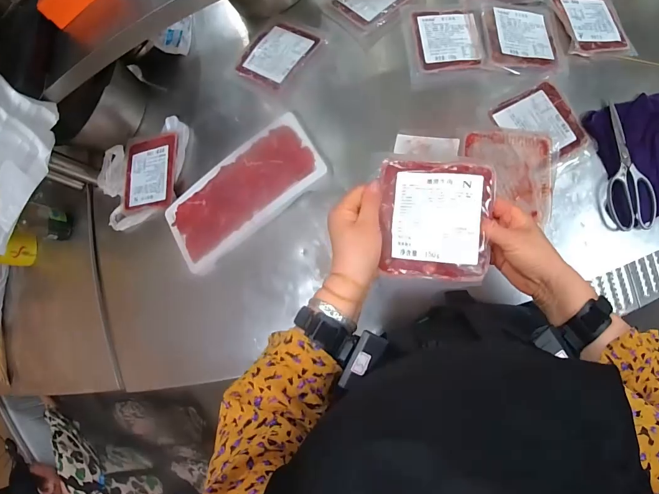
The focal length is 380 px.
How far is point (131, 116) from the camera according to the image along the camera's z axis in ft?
2.290

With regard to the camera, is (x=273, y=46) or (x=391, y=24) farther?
(x=273, y=46)

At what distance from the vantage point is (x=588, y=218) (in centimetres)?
48.1

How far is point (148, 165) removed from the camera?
666 millimetres

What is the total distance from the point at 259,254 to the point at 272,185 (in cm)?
10.5

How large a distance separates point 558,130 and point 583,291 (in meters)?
0.298

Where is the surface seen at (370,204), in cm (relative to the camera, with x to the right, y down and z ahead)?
(4.6, -4.8, 42.9)

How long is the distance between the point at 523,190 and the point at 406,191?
213mm

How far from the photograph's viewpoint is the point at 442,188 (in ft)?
1.330

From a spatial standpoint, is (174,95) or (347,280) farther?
(174,95)

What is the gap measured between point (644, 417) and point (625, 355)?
153 millimetres

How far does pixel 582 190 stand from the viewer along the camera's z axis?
1.596 feet

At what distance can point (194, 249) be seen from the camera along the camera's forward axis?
61.2 cm

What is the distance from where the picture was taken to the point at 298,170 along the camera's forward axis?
0.566 metres

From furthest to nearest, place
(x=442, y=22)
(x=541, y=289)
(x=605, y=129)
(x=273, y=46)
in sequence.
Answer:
(x=273, y=46) → (x=442, y=22) → (x=605, y=129) → (x=541, y=289)

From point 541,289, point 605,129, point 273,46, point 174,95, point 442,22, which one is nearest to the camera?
point 541,289

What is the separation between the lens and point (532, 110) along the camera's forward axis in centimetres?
50.3

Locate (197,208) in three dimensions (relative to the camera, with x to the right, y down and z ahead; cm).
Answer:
(-22.4, -6.0, 61.2)

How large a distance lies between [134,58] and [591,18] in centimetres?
92.6

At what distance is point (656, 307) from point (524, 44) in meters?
1.290

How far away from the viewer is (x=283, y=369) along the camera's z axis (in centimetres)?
37.2

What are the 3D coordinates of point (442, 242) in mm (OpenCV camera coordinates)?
(122, -4, 403)

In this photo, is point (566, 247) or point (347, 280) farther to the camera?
point (566, 247)
